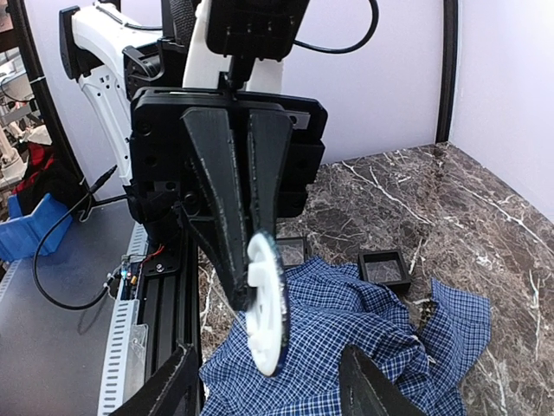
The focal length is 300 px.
How far away from the viewer does point (245,109) sit in cm?
12.2
Give the 3D distance separating point (245,109) and point (233,295). Give it in cm.
7.6
Which is farther out, point (116,321) or point (125,266)?
point (125,266)
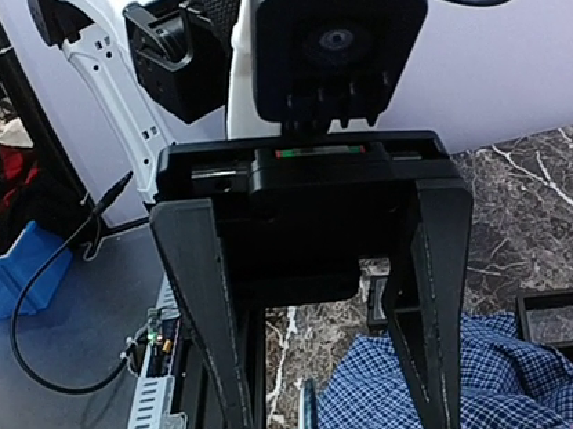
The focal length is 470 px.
How far away from the viewer does point (529,385) sit in cm?
31.0
Give the 3D distance separating point (483,200) and point (529,385). Give it in cm.
29.7
Which is farther out, point (108,331) or point (84,397)?
point (108,331)
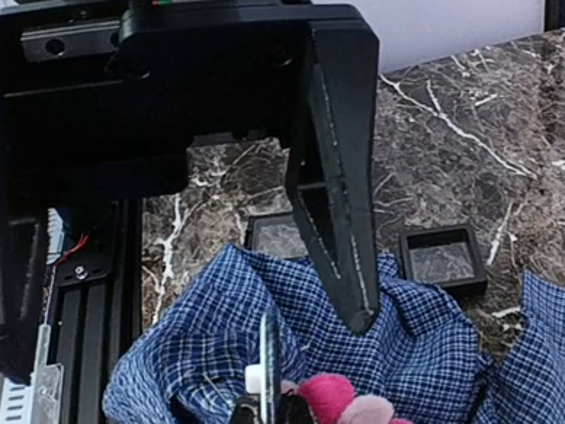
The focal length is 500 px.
How far away from the viewer does point (87,360) sit in cm?
42.6
Give the 3D distance separating point (125,131) and point (501,92). Give it in cm.
58.7
Which is farther out, point (7,35) or point (501,92)?
point (501,92)
